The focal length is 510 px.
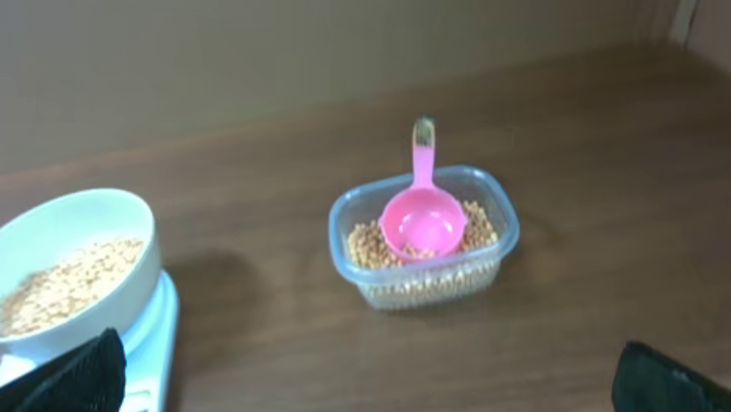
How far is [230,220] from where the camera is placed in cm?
59.3

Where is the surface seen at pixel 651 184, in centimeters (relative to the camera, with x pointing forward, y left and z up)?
(53.7, -30.7, 2.4)

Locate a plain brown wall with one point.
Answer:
(268, 7)

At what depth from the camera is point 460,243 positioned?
0.47 metres

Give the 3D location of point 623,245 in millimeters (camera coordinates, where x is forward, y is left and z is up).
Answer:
(482, -247, -37)

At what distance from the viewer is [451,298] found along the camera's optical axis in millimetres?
464

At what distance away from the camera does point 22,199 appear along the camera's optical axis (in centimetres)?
68.6

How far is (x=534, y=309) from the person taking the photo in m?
0.45

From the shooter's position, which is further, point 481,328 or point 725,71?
point 725,71

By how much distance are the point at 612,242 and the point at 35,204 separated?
2.312ft

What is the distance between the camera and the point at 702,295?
1.414 feet

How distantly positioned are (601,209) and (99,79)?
0.65 metres

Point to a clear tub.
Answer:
[423, 281]

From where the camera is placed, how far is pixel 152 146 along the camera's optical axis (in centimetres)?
74.1

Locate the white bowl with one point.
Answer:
[39,318]

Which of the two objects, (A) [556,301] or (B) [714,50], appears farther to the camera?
(B) [714,50]

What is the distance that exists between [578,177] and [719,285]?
0.17m

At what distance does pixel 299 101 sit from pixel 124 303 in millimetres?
419

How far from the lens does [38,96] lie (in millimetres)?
676

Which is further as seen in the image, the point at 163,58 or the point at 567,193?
the point at 163,58
